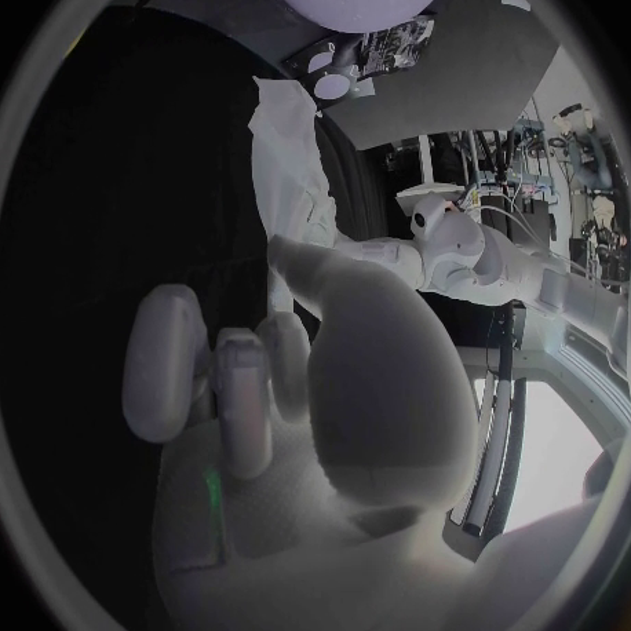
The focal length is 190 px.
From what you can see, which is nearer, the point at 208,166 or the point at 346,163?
the point at 208,166

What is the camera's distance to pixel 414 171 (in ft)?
6.480

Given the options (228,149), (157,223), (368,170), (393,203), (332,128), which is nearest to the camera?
(157,223)

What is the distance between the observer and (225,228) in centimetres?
50.1

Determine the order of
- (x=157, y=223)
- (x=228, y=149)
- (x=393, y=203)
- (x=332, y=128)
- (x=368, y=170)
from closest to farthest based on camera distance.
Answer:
(x=157, y=223) → (x=228, y=149) → (x=332, y=128) → (x=368, y=170) → (x=393, y=203)

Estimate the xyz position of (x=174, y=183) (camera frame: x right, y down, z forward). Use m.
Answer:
(-0.367, -0.273, 0.351)

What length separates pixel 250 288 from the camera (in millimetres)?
599

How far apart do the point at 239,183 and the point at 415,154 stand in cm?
237.0

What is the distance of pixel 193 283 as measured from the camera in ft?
1.428

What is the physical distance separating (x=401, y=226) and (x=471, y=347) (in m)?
1.788

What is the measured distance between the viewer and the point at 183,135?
340mm

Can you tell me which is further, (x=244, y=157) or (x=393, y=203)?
(x=393, y=203)

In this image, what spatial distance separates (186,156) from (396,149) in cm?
238.0

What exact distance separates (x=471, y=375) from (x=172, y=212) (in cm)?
284.2

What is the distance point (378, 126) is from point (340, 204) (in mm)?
714

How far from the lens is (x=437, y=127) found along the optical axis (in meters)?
0.408

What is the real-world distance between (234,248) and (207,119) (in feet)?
1.152

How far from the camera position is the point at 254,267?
610 mm

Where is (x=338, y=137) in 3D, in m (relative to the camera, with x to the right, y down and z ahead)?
(0.166, -1.018, 1.086)

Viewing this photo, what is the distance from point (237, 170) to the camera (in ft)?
1.644

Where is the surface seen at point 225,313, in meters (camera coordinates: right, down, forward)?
(-0.273, -0.004, 0.524)

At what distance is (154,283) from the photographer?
35.0cm

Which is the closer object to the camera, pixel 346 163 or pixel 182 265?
pixel 182 265
